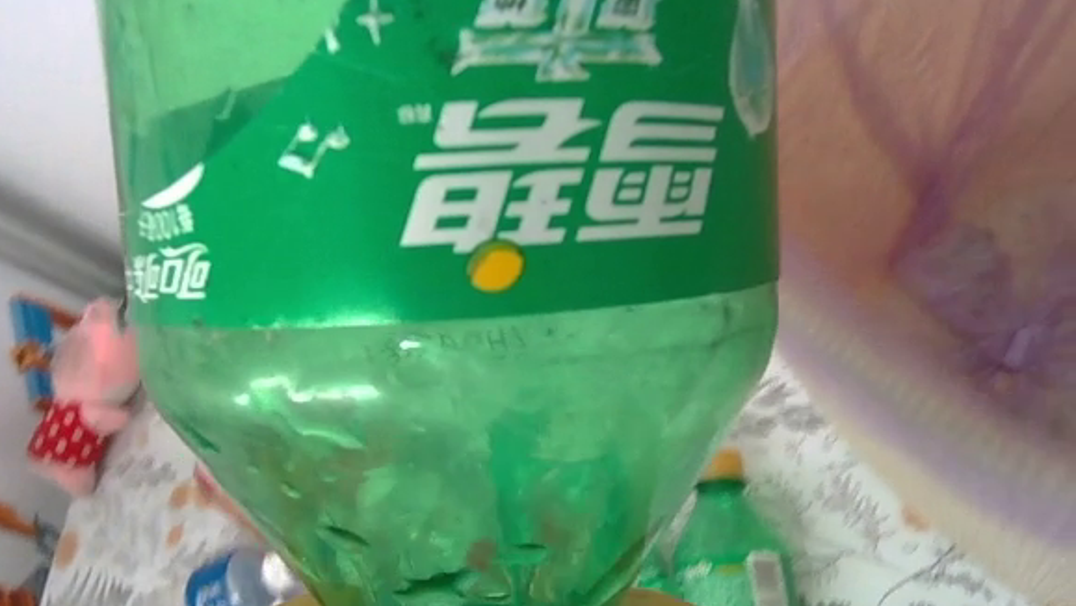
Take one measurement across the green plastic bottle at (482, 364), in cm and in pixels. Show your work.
Physical size ≈ 6.2 cm
Edge pixels: (142, 364), (766, 364)
Apparent size = 766 − 142 = 624 px
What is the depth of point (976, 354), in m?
0.394
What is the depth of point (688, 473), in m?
0.073
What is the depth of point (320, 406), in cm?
6.0
